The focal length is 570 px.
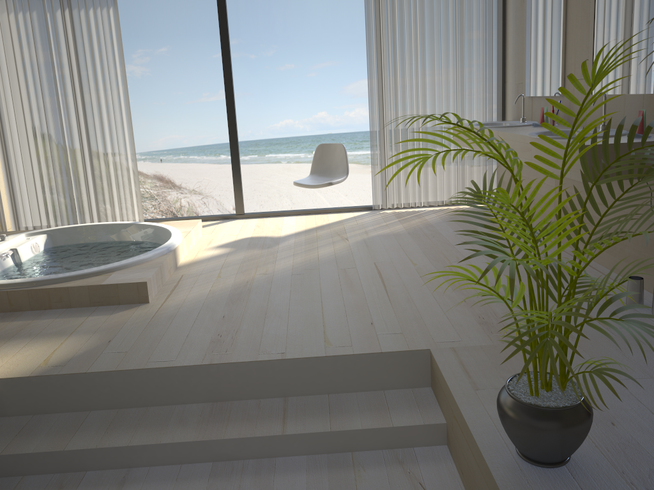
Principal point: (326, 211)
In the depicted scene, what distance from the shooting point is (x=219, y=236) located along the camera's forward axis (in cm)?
461

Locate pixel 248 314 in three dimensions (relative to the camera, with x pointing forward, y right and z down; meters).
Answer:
(2.88, -0.40, 0.53)

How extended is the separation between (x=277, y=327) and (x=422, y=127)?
2.95 meters

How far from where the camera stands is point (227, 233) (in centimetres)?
469

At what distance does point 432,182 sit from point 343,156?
3.03 ft

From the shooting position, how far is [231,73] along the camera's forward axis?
5019 millimetres

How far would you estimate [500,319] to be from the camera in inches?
104

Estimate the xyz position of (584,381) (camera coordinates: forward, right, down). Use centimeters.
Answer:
(148, 67, 44)

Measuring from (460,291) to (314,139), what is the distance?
497 inches

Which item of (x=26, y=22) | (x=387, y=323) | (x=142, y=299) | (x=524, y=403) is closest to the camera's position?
(x=524, y=403)

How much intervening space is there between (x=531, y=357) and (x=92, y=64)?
4.64 m

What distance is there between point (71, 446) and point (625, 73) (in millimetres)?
3307

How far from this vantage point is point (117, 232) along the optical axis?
4.58 metres

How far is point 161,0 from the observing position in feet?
46.2

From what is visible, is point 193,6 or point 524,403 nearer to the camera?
point 524,403

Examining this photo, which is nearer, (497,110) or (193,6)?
(497,110)

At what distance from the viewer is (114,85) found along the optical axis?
193 inches

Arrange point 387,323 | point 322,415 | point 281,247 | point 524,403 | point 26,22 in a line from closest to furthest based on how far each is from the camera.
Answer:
point 524,403 → point 322,415 → point 387,323 → point 281,247 → point 26,22

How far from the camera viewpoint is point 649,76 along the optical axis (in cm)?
297

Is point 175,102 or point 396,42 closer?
point 396,42

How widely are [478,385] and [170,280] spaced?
2.12 metres

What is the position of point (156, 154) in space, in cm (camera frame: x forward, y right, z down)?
(1462, -442, -146)

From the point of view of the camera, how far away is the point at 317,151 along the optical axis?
493 centimetres
